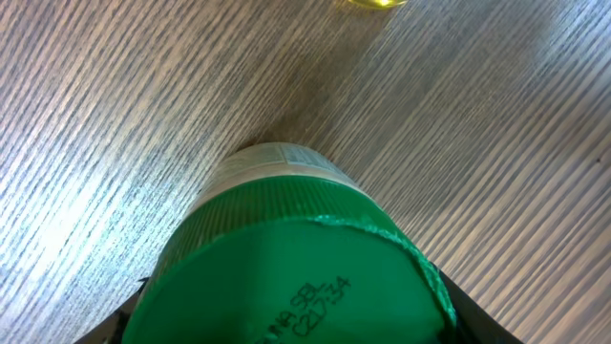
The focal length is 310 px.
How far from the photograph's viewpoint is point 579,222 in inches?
6.82

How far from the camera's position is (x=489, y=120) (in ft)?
0.49

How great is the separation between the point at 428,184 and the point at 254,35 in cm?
10.4

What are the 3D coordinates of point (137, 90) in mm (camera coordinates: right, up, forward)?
(-66, 32, 121)

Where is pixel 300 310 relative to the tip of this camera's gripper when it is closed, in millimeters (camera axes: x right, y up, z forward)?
(0, 9, -40)

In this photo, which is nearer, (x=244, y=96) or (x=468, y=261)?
(x=244, y=96)

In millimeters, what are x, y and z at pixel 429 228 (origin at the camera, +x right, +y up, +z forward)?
(62, -29, 157)

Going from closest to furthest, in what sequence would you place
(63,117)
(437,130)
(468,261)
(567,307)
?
(63,117)
(437,130)
(468,261)
(567,307)

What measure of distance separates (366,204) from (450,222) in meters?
0.11

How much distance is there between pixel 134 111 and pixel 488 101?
15.7 centimetres

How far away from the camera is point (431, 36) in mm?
134

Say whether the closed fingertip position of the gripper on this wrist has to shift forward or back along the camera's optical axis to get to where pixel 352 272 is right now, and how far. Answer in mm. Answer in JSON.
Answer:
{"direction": "back", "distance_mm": 38}

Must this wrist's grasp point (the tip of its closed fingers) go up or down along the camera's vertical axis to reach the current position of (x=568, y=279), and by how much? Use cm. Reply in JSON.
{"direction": "down", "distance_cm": 3.0}

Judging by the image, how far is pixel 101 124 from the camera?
4.80 inches

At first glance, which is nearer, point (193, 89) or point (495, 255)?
point (193, 89)

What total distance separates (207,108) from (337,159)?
0.196 feet

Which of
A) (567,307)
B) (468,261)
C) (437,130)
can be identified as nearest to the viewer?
(437,130)

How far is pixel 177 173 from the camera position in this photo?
131 mm

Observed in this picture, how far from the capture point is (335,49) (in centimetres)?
12.9

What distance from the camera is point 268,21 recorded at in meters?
0.12

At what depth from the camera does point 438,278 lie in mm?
62

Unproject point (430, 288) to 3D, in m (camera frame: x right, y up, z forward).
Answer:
(0.024, -0.023, 0.060)

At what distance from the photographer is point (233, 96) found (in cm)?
12.7

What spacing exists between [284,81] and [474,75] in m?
0.09

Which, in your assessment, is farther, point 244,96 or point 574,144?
point 574,144

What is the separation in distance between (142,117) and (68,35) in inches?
1.48

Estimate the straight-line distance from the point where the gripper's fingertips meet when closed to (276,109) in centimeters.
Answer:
7.1
